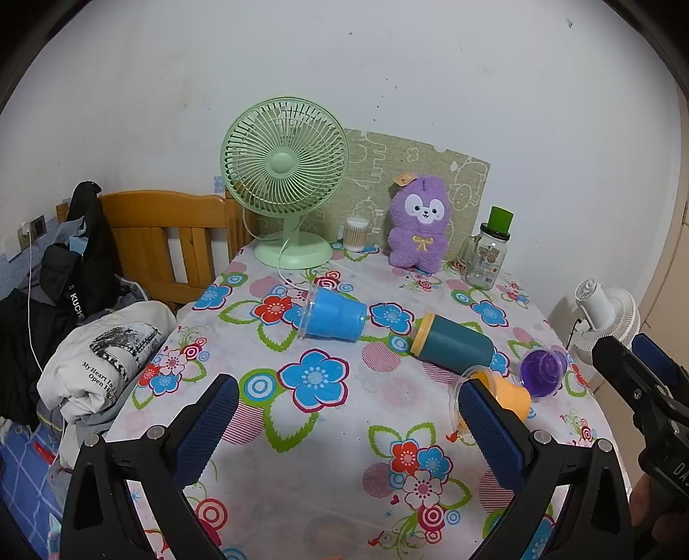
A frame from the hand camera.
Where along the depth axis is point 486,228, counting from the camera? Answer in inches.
19.7 inches.
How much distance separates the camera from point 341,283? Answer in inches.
19.6 inches.
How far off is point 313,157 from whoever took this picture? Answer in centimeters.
37.7 centimeters.
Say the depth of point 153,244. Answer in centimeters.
64.1 centimeters.
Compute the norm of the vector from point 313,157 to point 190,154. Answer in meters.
0.414 meters.
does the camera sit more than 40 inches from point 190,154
No.
